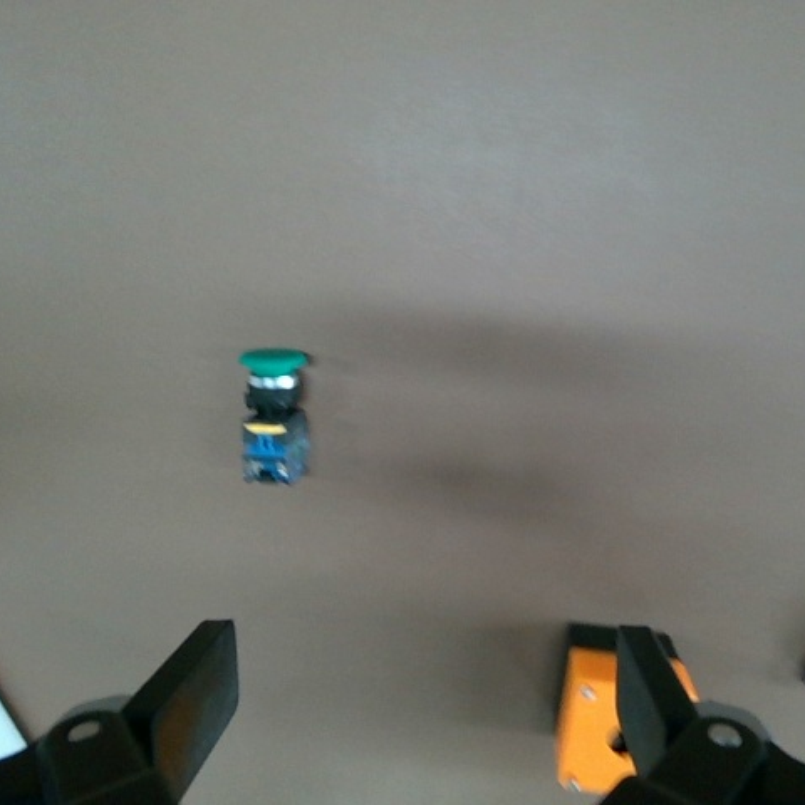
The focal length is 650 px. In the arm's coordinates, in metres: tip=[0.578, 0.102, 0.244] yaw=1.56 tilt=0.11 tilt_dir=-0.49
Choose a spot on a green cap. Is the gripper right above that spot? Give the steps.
Green cap: pixel (264, 361)
Going straight down, the gripper lands at: (474, 415)
Error right in the image ~ -0.122 m
Error up in the image ~ 0.038 m
Image right, in the arm's axes = (cos(yaw), sin(yaw)) = (cos(1.56), sin(1.56)) = (0.011, 1.000)
Image up, in the arm's axes = (-sin(yaw), cos(yaw)) = (-1.000, 0.011)
Move = error right * image right + error up * image up = -0.122 * (0.011, 1.000) + 0.038 * (-1.000, 0.011) = (-0.039, -0.122) m
Target = tip + move = (0.578, 0.102) + (-0.039, -0.122) = (0.539, -0.020) m
Distance to move = sqrt((-0.039)**2 + (-0.122)**2) = 0.128 m
Lined up (within 0.02 m)? 0.128 >= 0.02, so no
